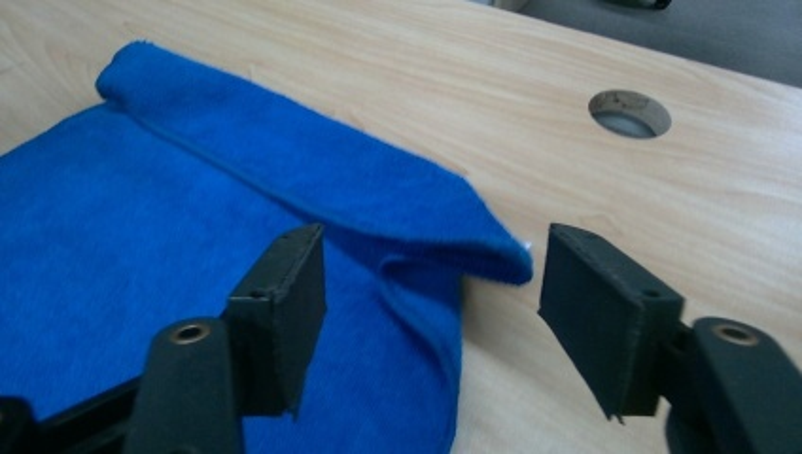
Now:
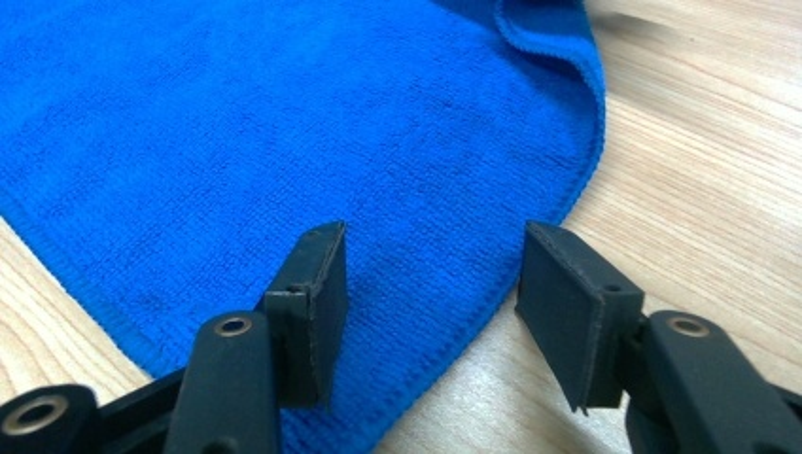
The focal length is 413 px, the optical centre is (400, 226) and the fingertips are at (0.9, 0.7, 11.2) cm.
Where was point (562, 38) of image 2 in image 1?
[432, 305]
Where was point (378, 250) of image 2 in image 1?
out of view
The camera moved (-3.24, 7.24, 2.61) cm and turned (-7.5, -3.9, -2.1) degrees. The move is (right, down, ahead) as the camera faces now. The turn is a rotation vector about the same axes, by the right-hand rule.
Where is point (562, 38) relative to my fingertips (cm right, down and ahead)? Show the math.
Match in image 1: (432, 305)
Lens distortion: small
With the camera's turn undone = (432, 305) rotated by (7.5, 3.9, 2.1) degrees = (458, 252)
Parallax in y = 252 − 38 = 214 px
Pixels from centre = 252 − 226 = 26 px
Depth = (focal length × move down − pixels from centre × move ahead) ÷ parallax = (413 × 7.24 − 26 × 2.61) ÷ 214 = (2990.12 − 67.86) ÷ 214 = 2922.26 ÷ 214 = 13.7 cm
Right of the camera = (x − centre x) × depth ÷ focal length = (562 − 400) × 13.7 ÷ 413 = 5.4 cm
Down from the camera = (y − centre y) × depth ÷ focal length = (38 − 226) × 13.7 ÷ 413 = -6.2 cm
Offset = (right, down, depth) − fingertips = (5.4, -6.2, 13.7) − (0.9, 0.7, 11.2) = (4.5, -6.9, 2.5) cm
Between the fingers? no
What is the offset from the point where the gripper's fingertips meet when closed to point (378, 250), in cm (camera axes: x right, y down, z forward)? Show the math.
Match in image 1: out of view, so can't triangulate
Depth by eye ≈ 10.1 cm
Right of the camera = (x − centre x) × depth ÷ focal length = (378 − 400) × 10.1 ÷ 413 = -0.5 cm
Down from the camera = (y − centre y) × depth ÷ focal length = (250 − 226) × 10.1 ÷ 413 = 0.6 cm
Offset = (right, down, depth) − fingertips = (-0.5, 0.6, 10.1) − (0.9, 0.7, 11.2) = (-1.4, -0.1, -1.1) cm
Between the fingers? yes
